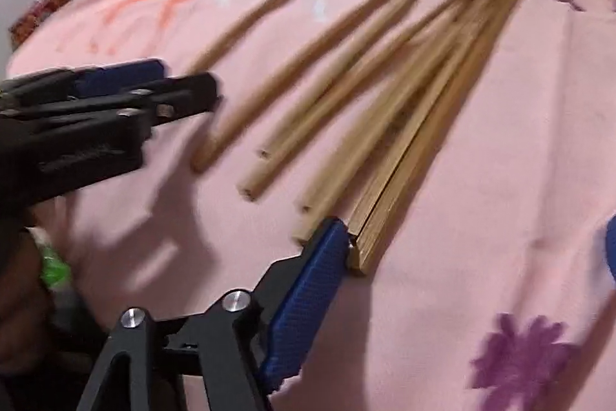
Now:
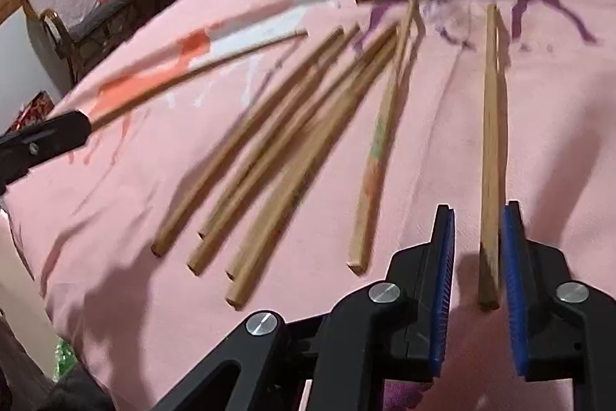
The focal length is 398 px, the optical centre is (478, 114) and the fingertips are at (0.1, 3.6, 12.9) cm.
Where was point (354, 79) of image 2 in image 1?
[455, 12]
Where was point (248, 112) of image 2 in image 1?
[324, 23]
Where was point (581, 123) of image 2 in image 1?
out of view
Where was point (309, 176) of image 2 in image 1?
[412, 103]
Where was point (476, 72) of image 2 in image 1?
[592, 34]
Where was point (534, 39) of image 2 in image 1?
out of view
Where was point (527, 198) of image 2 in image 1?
out of view
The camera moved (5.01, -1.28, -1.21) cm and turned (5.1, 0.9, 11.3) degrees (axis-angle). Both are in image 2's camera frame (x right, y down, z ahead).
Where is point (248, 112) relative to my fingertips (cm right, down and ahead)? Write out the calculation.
In image 1: (324, 23)
Lens distortion: too large to triangulate
Depth by eye ≈ 22.7 cm
Right of the camera ≈ -14.9 cm
Down from the camera ≈ -0.2 cm
From the fingertips = (right, down, depth) - fingertips = (-14.9, -0.2, 22.7) - (0.1, 3.6, 12.9) = (-15.0, -3.8, 9.8) cm
Would the fingertips close on that exact spot? no
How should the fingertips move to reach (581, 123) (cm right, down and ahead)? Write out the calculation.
In image 1: out of view, so can't triangulate
Depth by eye ≈ 17.8 cm
Right of the camera = (x - centre x) × depth / focal length = (581 - 478) × 17.8 / 398 = 4.6 cm
Down from the camera = (y - centre y) × depth / focal length = (123 - 114) × 17.8 / 398 = 0.4 cm
From the fingertips = (right, down, depth) - fingertips = (4.6, 0.4, 17.8) - (0.1, 3.6, 12.9) = (4.5, -3.2, 4.9) cm
Would the fingertips close on that exact spot? no
